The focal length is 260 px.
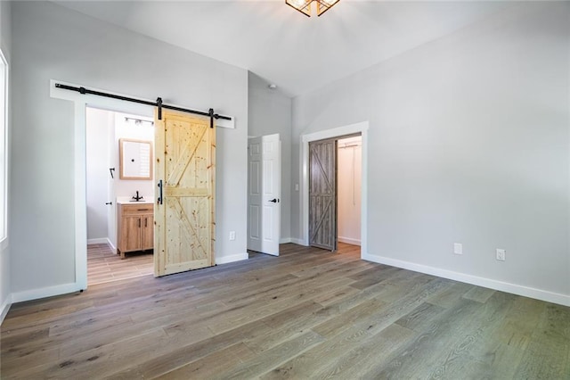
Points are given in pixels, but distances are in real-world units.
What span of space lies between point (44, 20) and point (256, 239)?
3.99 m

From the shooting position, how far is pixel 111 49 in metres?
3.16

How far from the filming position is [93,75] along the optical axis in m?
3.04

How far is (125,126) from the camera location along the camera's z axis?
5020 millimetres

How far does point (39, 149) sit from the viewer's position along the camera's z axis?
2.74 metres

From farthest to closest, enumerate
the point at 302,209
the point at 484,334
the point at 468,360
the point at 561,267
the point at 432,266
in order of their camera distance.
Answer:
the point at 302,209 → the point at 432,266 → the point at 561,267 → the point at 484,334 → the point at 468,360

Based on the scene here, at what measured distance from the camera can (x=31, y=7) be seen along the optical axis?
2.70 m

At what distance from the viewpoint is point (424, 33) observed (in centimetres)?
337

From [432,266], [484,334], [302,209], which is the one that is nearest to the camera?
[484,334]

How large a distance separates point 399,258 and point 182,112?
378 cm

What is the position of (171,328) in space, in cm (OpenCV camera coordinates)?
(-92, 113, 214)

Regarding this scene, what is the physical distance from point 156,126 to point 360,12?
9.23ft

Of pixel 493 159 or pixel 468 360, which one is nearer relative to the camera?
pixel 468 360

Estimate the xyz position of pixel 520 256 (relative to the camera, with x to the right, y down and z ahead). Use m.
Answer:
(2.57, 0.72, 2.87)

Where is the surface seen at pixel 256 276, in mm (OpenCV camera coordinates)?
(-370, 1132, 3465)

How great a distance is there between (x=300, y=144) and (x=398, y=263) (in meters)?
2.93

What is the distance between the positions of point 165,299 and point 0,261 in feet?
4.55

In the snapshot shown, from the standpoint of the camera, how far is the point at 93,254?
4.62 metres

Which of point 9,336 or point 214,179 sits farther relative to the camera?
point 214,179

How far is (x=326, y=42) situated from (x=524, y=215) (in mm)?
3137

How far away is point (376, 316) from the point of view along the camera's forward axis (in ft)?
7.75

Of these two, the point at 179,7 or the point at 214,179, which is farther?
the point at 214,179

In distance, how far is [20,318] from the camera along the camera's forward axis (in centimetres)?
231
